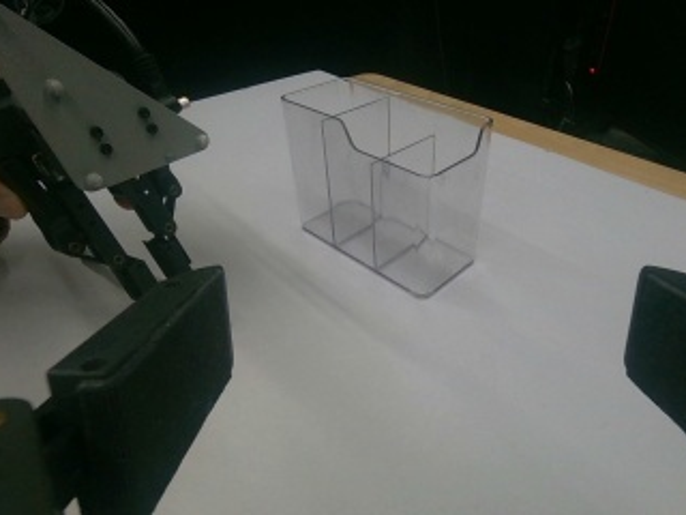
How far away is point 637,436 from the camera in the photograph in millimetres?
205

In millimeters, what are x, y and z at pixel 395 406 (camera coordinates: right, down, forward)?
(26, 74, 229)

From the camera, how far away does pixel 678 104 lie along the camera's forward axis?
1.50 m

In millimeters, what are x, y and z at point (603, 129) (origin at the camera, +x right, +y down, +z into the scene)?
(1057, -518, 1806)

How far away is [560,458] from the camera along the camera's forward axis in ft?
0.66

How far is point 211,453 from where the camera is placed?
0.706 ft

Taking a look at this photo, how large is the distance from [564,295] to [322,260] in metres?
0.16

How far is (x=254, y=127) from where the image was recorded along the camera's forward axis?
540 mm

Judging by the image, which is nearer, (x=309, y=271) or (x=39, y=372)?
(x=39, y=372)

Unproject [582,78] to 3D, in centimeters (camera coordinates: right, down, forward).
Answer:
(97.7, -73.3, 182.5)

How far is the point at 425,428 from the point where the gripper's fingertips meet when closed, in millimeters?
131

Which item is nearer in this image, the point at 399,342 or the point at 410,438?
the point at 410,438

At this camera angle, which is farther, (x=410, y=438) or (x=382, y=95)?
(x=382, y=95)

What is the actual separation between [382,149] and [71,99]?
0.608 feet

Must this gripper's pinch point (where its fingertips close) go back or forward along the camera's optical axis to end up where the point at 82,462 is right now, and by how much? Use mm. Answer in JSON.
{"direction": "back", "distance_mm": 51}

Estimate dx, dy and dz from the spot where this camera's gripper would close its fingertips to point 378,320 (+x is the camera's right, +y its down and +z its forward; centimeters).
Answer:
(0.4, 2.9, 16.7)

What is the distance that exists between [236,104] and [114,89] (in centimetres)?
42.8

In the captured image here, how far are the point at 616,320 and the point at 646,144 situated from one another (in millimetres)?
1766

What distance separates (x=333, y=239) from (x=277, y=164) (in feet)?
0.52

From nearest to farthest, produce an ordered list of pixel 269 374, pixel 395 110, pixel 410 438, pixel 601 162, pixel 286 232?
pixel 410 438
pixel 269 374
pixel 395 110
pixel 286 232
pixel 601 162

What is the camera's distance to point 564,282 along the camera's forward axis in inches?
11.61

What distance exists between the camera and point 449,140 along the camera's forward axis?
11.30 inches

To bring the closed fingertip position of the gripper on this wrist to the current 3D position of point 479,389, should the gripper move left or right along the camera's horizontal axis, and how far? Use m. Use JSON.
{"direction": "right", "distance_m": 0.053}

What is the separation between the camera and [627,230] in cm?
33.5

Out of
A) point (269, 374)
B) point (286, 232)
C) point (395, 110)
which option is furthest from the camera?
point (286, 232)

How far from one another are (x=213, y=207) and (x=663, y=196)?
376 millimetres

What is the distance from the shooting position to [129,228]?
0.37 meters
